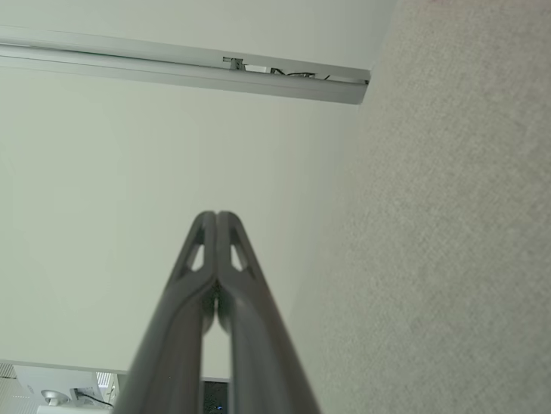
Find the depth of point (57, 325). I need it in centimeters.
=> Close to 101.6 centimeters.
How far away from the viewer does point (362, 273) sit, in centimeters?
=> Point (362, 273) sits about 33.4 centimeters away.
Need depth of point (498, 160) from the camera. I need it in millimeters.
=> Close to 200 millimeters.
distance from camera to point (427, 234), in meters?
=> Around 0.249 meters.
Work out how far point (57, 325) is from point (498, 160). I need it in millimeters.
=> approx 1169 millimeters
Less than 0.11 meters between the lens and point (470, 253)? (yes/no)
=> no
